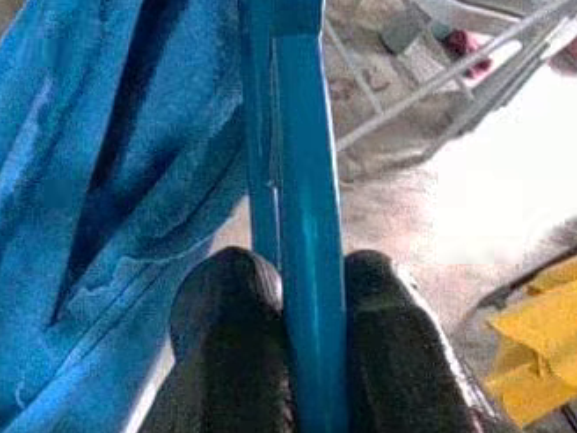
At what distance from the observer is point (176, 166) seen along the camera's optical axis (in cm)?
16.5

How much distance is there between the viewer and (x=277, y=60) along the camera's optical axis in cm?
8.8

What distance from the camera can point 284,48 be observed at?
3.52 inches

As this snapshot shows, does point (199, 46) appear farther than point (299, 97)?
Yes

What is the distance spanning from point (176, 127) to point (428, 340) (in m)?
0.105

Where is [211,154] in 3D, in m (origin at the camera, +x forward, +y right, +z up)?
(0.161, -0.017, 0.014)

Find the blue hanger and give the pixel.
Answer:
(296, 108)

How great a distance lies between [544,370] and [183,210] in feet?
2.554

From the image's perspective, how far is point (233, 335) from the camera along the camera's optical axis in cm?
6.9

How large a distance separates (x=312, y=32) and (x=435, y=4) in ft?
3.398

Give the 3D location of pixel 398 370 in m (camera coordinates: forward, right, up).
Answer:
(0.066, 0.010, -0.014)

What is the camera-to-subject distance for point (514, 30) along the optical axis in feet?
3.877

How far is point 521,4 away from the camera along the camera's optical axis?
1.217m

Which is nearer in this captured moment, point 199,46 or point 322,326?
point 322,326

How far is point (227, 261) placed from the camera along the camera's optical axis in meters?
0.081

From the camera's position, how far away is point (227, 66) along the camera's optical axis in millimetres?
151
